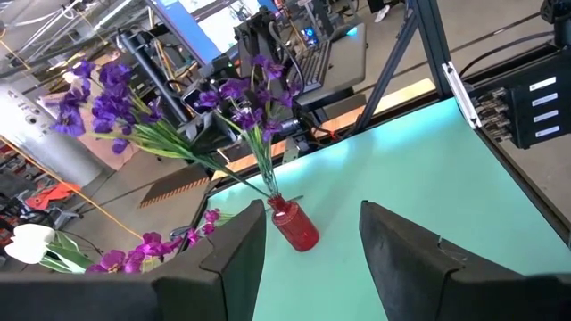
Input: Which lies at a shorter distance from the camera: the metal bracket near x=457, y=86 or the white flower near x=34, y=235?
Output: The white flower
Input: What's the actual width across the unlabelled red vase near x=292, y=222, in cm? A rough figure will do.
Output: 6 cm
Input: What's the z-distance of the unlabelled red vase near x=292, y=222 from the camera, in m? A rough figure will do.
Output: 0.52 m
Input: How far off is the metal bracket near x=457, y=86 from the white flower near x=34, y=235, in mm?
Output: 776 mm
